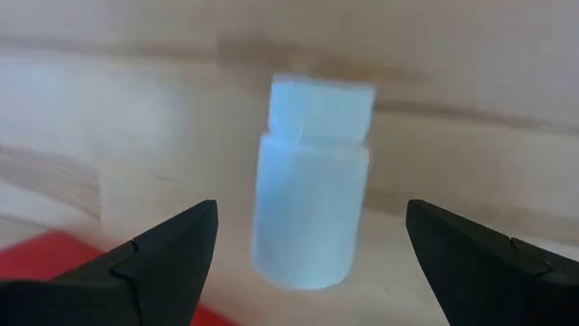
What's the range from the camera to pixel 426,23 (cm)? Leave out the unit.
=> 12.0
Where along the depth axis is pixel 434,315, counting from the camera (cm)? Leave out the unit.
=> 14.4
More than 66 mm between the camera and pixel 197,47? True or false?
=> true
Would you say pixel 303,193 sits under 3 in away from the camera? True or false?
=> false
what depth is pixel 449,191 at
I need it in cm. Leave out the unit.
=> 13.1
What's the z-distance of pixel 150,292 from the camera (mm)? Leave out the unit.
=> 63
